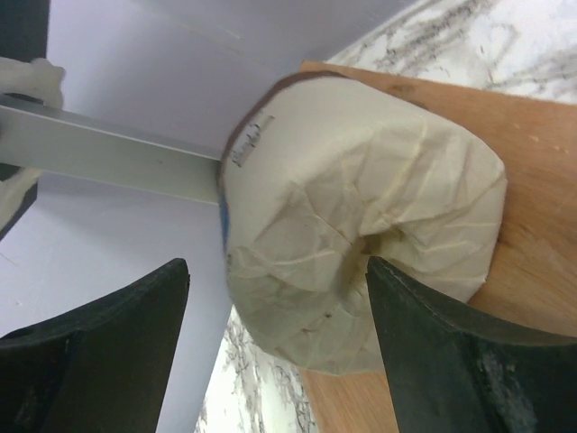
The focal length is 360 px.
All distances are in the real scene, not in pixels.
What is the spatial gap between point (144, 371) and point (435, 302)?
0.09m

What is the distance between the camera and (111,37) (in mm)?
432

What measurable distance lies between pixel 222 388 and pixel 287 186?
39.8 centimetres

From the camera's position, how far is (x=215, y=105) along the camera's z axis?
0.49 m

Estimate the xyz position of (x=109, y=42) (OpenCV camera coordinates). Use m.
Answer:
(-0.224, -0.217, 0.432)

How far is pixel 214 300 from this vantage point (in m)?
0.53

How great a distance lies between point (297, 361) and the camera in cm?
14.8

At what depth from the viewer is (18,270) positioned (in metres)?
0.43

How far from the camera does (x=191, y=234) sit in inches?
19.87

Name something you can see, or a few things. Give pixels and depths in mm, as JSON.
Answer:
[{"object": "wooden board", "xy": [532, 180], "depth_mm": 146}, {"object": "wrapped roll", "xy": [361, 225], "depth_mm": 126}]

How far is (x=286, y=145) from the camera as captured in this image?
0.13 meters

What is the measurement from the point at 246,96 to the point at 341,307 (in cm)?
42.5

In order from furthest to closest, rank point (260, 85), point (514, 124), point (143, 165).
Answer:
point (260, 85) > point (143, 165) > point (514, 124)

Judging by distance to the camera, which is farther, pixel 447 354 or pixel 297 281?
pixel 297 281

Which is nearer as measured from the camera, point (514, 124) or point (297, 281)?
point (297, 281)

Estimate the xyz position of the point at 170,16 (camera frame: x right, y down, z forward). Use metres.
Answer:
(-0.153, -0.257, 0.447)

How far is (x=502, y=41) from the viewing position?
0.20 metres

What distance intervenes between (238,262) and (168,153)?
11.5 centimetres
